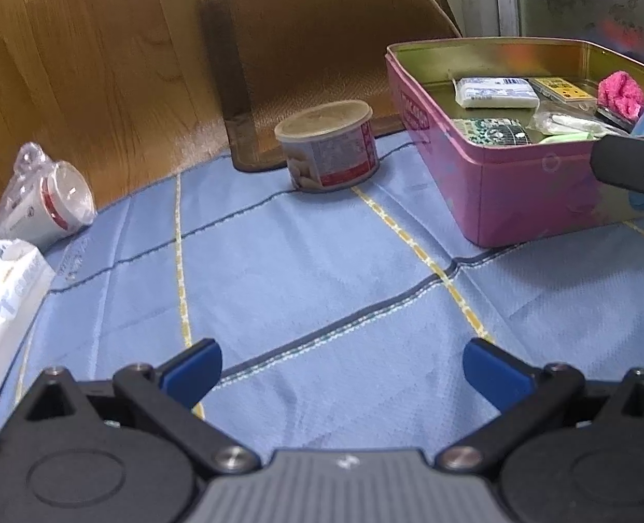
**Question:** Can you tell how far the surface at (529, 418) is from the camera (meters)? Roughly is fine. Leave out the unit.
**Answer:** 0.07

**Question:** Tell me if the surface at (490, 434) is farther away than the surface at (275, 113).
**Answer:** no

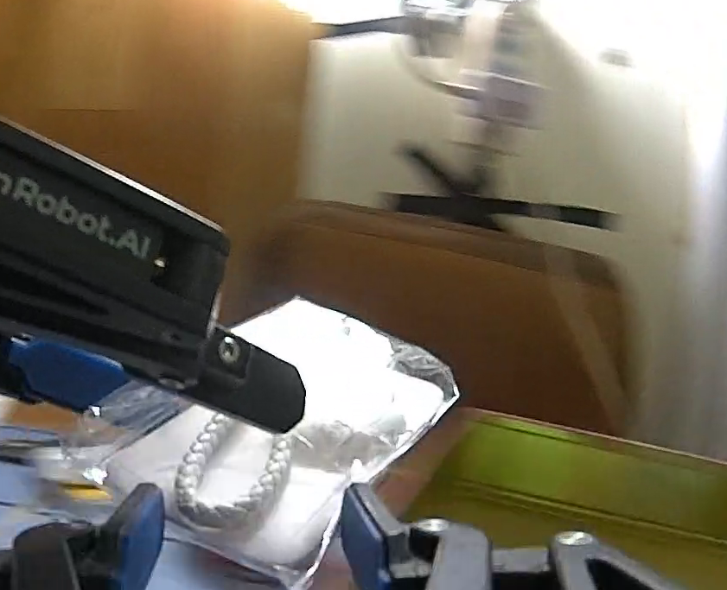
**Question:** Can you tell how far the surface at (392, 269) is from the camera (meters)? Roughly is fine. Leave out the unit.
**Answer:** 0.58

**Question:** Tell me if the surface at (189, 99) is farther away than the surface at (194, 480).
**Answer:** yes

